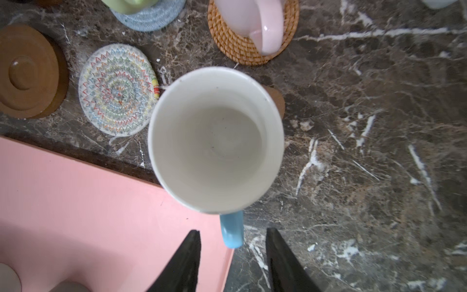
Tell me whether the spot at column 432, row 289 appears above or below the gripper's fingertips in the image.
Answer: Below.
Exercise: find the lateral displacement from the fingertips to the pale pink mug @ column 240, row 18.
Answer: Right by 6 mm.
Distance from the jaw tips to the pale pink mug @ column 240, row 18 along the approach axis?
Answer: 116 mm.
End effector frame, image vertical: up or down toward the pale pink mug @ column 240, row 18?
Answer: Up.
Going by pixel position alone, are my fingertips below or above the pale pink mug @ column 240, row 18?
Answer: Below.
